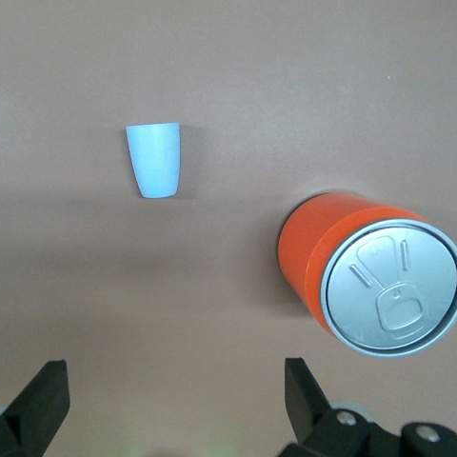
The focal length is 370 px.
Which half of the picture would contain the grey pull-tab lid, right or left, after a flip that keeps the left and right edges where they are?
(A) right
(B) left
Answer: A
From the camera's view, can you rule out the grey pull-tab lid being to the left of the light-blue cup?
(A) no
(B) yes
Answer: B
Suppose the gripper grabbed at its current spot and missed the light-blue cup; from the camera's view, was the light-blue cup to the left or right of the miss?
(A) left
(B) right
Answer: A
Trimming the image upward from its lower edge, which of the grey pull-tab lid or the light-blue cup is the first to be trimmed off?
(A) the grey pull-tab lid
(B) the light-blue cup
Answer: A
